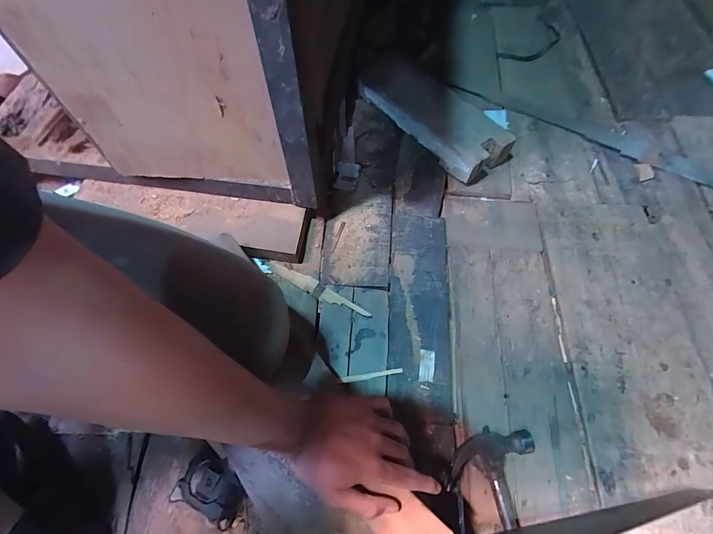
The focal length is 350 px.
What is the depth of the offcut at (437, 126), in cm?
70.7
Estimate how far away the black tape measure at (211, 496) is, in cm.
42.9
